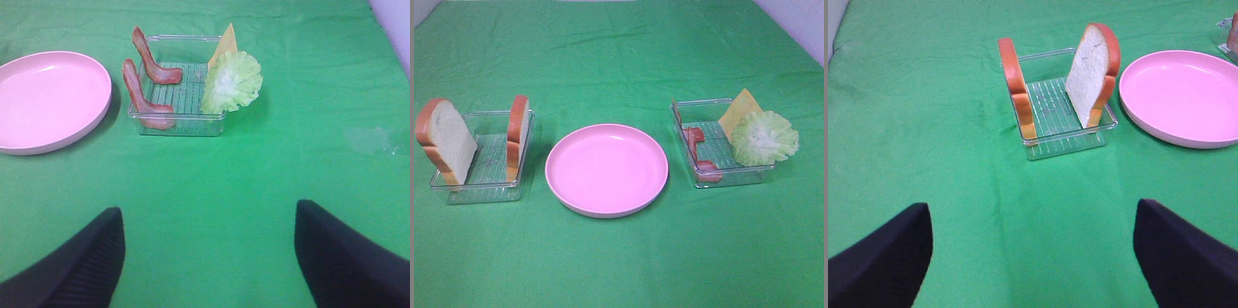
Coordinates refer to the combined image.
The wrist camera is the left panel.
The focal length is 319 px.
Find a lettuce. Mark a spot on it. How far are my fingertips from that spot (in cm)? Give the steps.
Where the fingertips would meet: at (205, 225), depth ≈ 12.0 cm
Lettuce: at (233, 82), depth ≈ 44.6 cm
Ahead = object depth - fingertip depth = 44.6 - 12.0 = 32.6 cm
Right of the fingertips ≈ 3.9 cm
Down from the fingertips ≈ -11.4 cm
Total distance = √(ahead² + right² + down²) = √(32.6² + 3.9² + (-11.4)²) = 34.8 cm
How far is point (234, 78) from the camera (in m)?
0.45
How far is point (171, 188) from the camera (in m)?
0.40
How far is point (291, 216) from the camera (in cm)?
37.9
